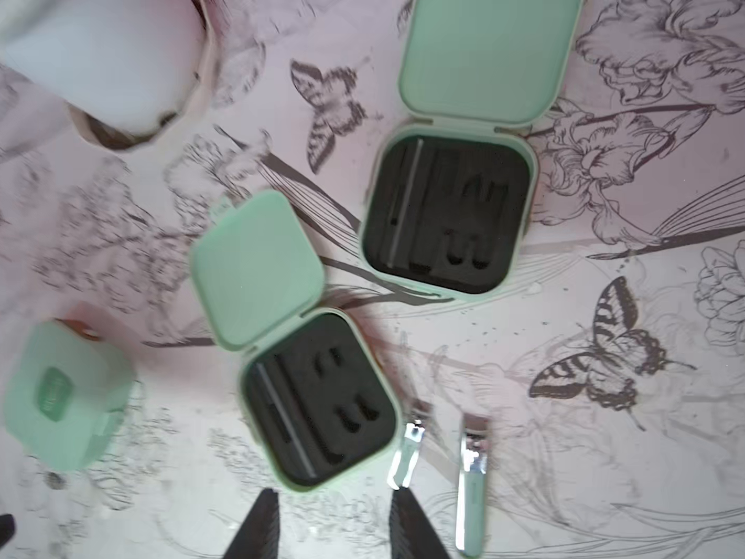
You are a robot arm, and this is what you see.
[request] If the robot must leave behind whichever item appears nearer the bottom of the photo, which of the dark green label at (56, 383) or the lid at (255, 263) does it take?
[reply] the lid
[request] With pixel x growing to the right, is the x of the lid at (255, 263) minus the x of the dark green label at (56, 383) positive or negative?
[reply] positive
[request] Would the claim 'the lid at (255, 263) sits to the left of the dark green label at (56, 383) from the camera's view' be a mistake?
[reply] yes
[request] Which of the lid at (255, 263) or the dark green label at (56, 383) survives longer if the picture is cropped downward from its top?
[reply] the dark green label
